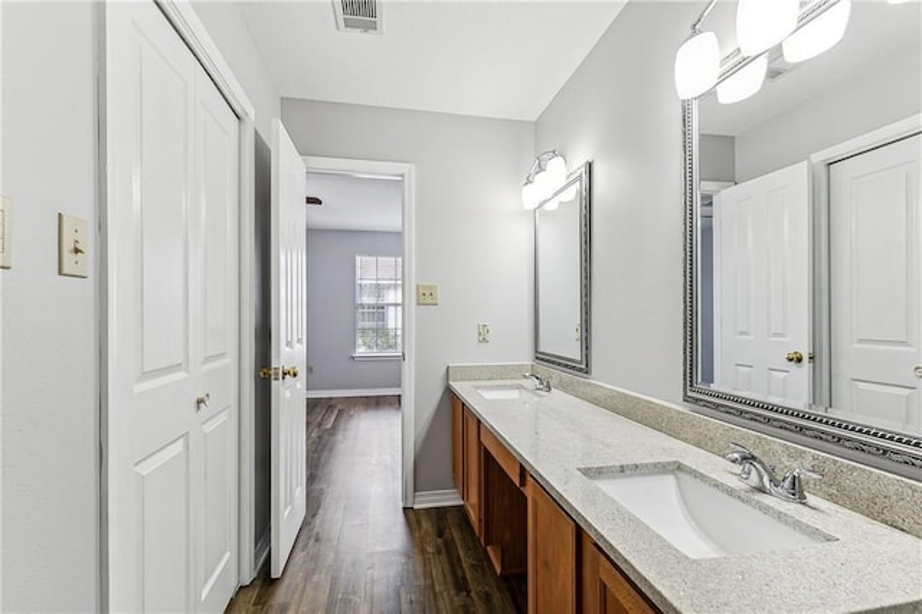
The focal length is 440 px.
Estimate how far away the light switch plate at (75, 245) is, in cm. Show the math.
Endpoints: (73, 216), (74, 277)
Actual size: about 12.0 cm
Apparent size = sqrt((74 - 73)^2 + (277 - 216)^2) = 61 px
Distance = focal length * actual size / apparent size = 440 * 12.0 / 61 = 86.6 cm
